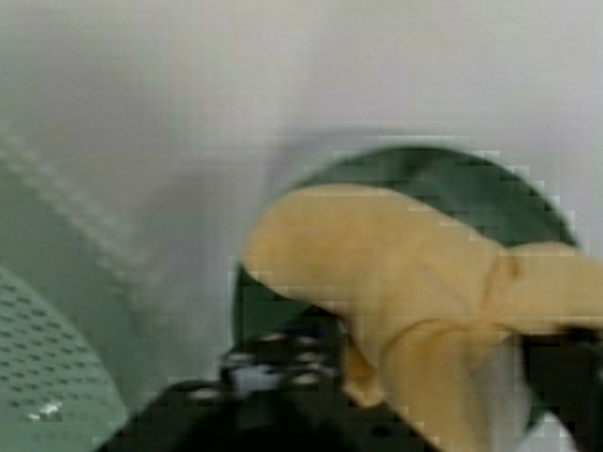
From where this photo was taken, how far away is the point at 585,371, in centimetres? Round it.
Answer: 13 centimetres
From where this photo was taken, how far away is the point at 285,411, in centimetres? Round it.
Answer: 10 centimetres
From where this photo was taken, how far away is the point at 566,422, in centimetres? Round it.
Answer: 14 centimetres
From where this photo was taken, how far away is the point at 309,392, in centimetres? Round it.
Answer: 10 centimetres
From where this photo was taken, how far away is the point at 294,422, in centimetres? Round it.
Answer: 10 centimetres
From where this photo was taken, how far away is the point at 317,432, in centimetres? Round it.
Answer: 9 centimetres
